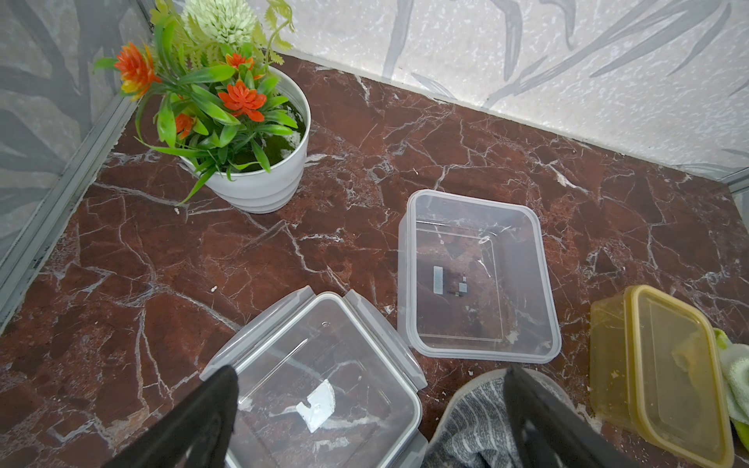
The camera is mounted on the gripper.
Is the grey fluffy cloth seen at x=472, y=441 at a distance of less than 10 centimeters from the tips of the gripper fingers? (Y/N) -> N
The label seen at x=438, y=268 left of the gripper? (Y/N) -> N
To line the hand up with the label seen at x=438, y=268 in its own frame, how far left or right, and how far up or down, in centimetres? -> right 9.0 / down 11.7
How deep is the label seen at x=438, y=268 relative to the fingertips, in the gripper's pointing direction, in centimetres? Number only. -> 23.8
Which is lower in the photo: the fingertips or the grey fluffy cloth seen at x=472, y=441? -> the grey fluffy cloth seen at x=472, y=441
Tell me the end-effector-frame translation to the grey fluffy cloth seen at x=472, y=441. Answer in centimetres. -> right 9.7 / down 19.6 / forward 7.9
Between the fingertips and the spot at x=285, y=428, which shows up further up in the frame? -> the fingertips
